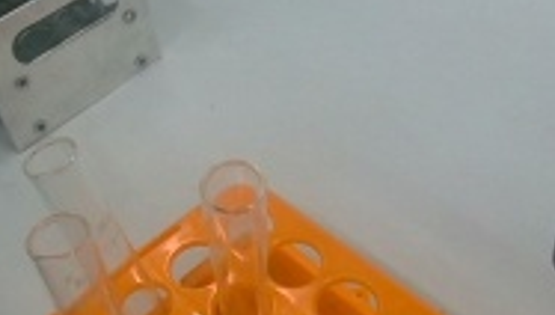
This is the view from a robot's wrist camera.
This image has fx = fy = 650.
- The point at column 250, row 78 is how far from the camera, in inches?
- Roughly 13.9 in from the viewpoint.
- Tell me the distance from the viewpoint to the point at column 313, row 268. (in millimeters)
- The depth is 211 mm.
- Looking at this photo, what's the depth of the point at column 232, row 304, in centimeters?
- Roughly 18.4 cm.
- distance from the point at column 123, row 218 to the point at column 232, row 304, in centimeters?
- ~12.3 cm
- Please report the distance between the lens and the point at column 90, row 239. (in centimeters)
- It's roughly 13.9 cm from the lens.
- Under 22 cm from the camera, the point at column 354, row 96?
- no
